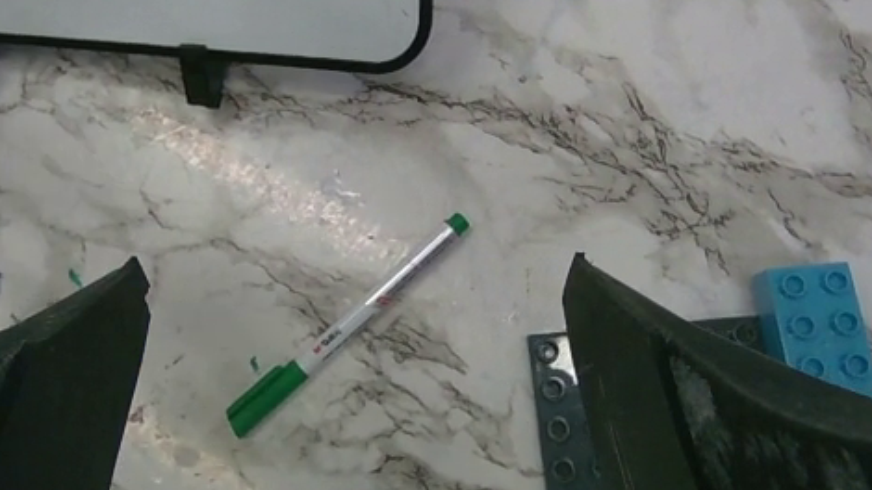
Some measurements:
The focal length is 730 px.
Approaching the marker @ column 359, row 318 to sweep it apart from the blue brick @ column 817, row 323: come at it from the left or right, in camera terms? Right.
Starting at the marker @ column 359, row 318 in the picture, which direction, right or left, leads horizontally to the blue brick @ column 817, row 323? Right.
